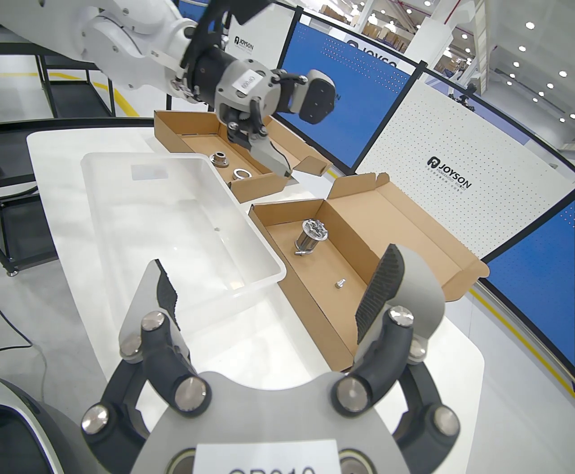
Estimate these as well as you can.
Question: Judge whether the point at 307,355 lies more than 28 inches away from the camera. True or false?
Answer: False.

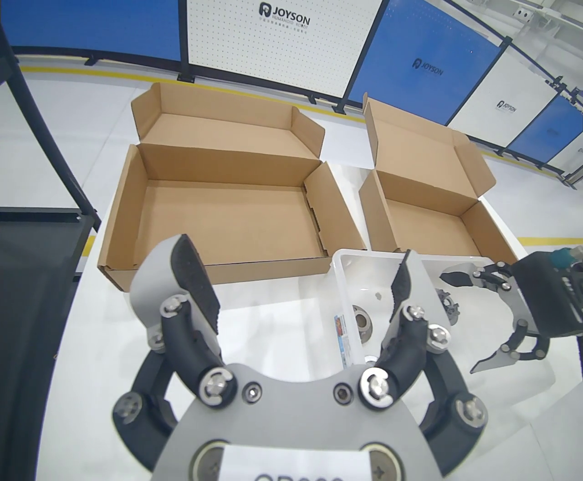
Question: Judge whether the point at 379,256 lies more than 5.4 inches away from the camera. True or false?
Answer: True.

